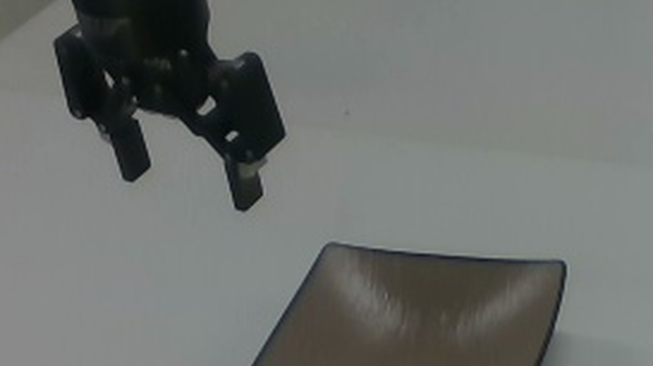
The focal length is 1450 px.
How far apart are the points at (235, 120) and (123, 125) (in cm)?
11.3
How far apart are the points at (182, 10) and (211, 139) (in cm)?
8.3
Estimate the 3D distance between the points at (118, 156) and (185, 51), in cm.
12.2
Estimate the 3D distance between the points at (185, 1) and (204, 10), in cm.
2.4
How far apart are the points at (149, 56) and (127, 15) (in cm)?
2.8
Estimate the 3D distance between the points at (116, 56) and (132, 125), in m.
0.107
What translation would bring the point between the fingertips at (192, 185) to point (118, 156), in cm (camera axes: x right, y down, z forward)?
-4.8, -1.8, 0.4
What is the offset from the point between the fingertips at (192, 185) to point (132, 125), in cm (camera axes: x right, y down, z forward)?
-3.9, -3.8, 0.5
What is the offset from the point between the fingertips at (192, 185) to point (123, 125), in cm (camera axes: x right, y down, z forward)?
-4.4, -3.8, -0.1
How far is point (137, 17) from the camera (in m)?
0.809
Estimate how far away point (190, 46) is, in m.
0.833
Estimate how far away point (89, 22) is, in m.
0.820
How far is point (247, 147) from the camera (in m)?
0.850
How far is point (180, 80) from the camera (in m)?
0.848
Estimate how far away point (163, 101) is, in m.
0.855
